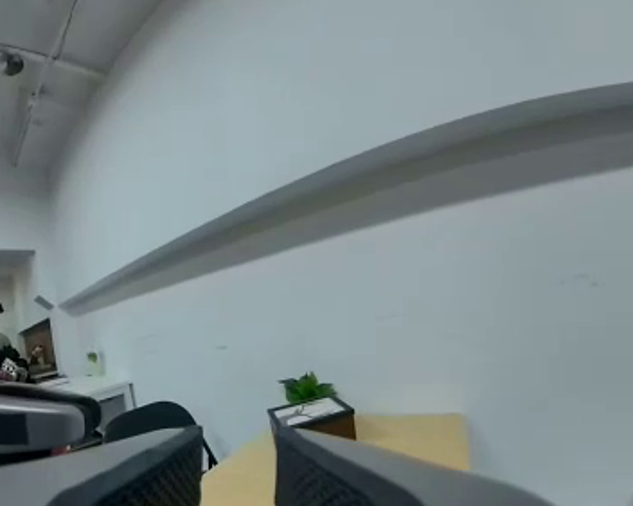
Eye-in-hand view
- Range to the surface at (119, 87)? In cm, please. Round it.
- 142 centimeters
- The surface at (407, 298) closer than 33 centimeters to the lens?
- no
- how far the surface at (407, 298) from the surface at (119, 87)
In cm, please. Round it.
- 210 centimeters
